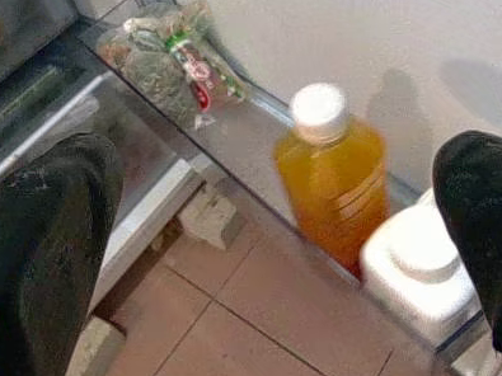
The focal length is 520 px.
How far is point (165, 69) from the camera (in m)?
0.526
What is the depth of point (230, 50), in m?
0.601
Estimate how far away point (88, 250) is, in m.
0.083
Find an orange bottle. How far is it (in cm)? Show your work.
Position in the image: (331, 173)
Opposite edges: (280, 183), (385, 174)
Apparent span = √((385 − 280)² + (183 − 174)²) = 105 px
Physical span ≈ 6.3 cm
Depth = focal length × physical span / apparent span = 520 × 6.3 / 105 = 31.2 cm
